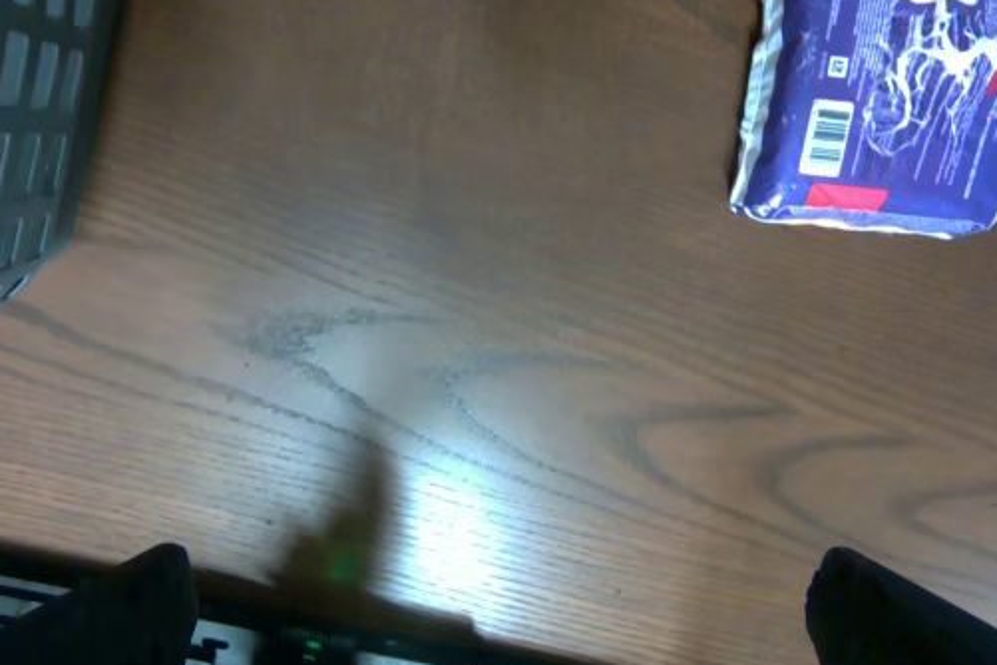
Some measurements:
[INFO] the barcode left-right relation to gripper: right
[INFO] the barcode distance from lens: 29.1 cm
